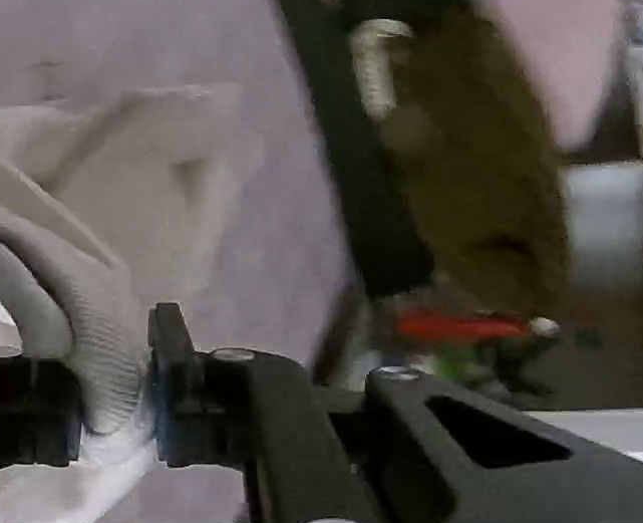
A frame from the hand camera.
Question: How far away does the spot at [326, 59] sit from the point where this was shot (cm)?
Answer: Roughly 60.2 cm from the viewpoint.

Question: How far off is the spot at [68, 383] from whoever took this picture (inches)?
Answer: I'd say 3.8 in.

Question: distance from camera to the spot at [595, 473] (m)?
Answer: The camera is 0.073 m from the spot at [595, 473].

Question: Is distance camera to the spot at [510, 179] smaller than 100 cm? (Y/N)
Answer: Y

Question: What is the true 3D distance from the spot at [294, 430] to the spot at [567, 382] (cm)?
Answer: Roughly 75.9 cm.

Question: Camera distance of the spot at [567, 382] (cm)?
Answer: Close to 78.1 cm.

